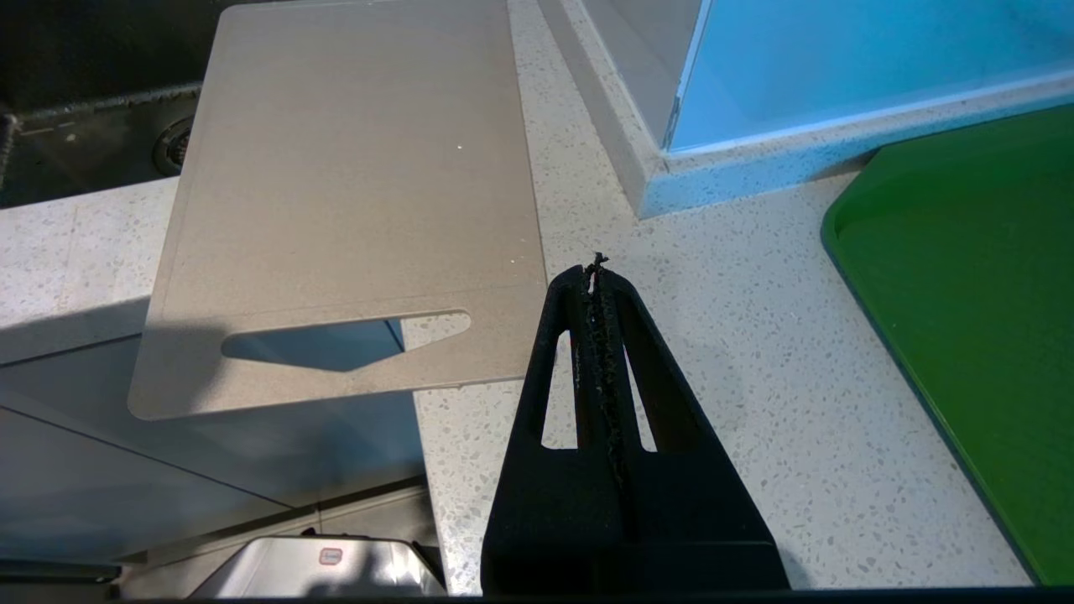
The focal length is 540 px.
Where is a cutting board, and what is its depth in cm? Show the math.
Location: (353, 185)
Edges: (171, 216), (532, 176)
Span in pixels = √((532 − 171)² + (216 − 176)²) = 363 px
Physical span ≈ 25.8 cm
Distance from the camera = focal length × physical span ÷ span in pixels = 540 × 25.8 ÷ 363 = 38.4 cm
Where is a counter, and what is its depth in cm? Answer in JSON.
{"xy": [737, 353], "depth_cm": 33.4}
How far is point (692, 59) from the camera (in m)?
0.28
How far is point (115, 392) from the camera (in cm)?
47.0
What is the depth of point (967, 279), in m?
0.36
